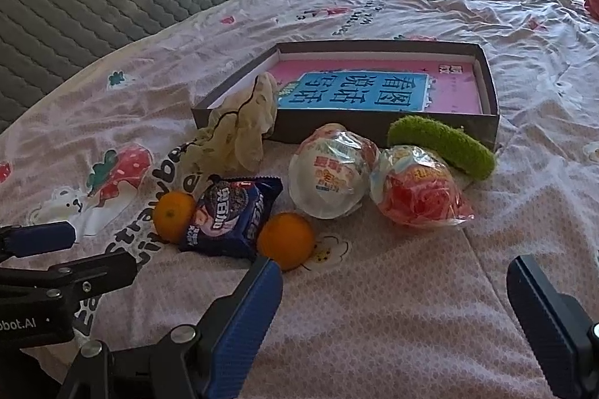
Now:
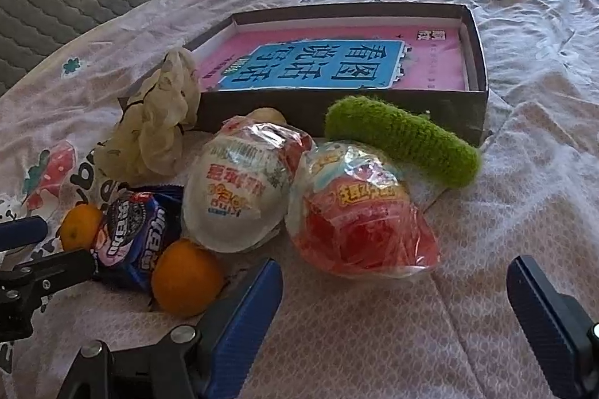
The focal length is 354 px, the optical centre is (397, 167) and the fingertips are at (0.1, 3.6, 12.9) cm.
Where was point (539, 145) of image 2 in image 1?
[537, 155]
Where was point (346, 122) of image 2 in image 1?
[408, 133]
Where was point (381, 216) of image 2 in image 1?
[440, 187]
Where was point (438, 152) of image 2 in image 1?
[469, 153]
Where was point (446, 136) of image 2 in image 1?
[475, 143]
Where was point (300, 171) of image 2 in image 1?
[382, 162]
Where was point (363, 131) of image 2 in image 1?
[420, 138]
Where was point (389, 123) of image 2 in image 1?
[438, 133]
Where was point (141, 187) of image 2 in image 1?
[234, 178]
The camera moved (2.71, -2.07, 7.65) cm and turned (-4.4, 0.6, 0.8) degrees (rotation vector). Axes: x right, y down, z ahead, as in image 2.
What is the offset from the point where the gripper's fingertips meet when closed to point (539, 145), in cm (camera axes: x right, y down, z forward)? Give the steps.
In image 1: (537, 155)
Lens distortion: small
With the camera's turn undone = (537, 155) rotated by (4.4, -0.6, -0.8) degrees = (533, 126)
Shift in y = 126 - 145 = -19 px
Pixels from centre = 126 - 167 = -41 px
Depth = (focal length * move down - pixels from centre * move ahead) / shift = (354 * (-2.07) - (-41) * 7.65) / (-19) = (-732.78 - (-313.65)) / (-19) = -419.13 / (-19) = 22.1 cm
Right of the camera: about 9.4 cm
Down from the camera: about -1.5 cm
From the fingertips = (right, down, depth) - fingertips = (9.4, -1.5, 22.1) - (0.1, 3.6, 12.9) = (9.3, -5.1, 9.2) cm
If I closed now, would that point be between the fingertips? no
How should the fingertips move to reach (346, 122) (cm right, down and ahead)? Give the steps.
In image 1: (408, 133)
Lens distortion: small
With the camera's turn undone = (408, 133) rotated by (4.4, -0.6, -0.8) degrees = (404, 105)
Shift in x = 404 - 346 = 58 px
Pixels from centre = 404 - 397 = 7 px
Depth = (focal length * move right - pixels from centre * move ahead) / shift = (354 * 2.71 - 7 * 7.65) / 58 = (959.34 - 53.55) / 58 = 905.79 / 58 = 15.6 cm
Right of the camera = (x - centre x) * depth / focal length = (346 - 397) * 15.6 / 354 = -2.2 cm
Down from the camera = (y - centre y) * depth / focal length = (122 - 167) * 15.6 / 354 = -2.0 cm
From the fingertips = (right, down, depth) - fingertips = (-2.2, -2.0, 15.6) - (0.1, 3.6, 12.9) = (-2.3, -5.6, 2.7) cm
If I closed now, would that point be between the fingertips? no
